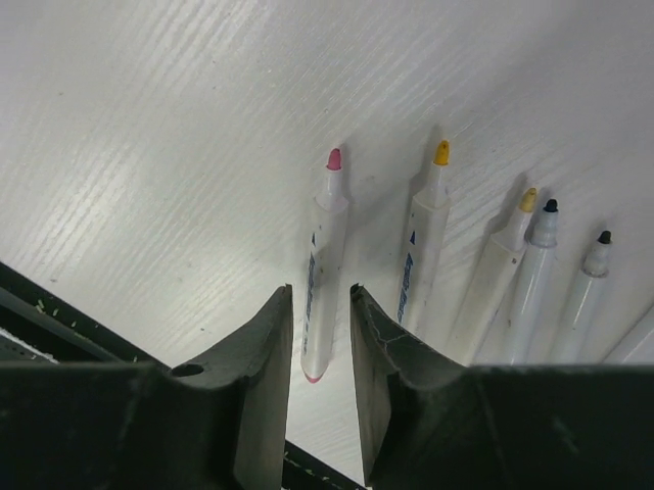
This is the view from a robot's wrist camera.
range to the pink-tipped uncapped marker located at (325, 255): 146 mm
range to the spot at (354, 301): 130 mm
range to the spot at (332, 131): 126 mm
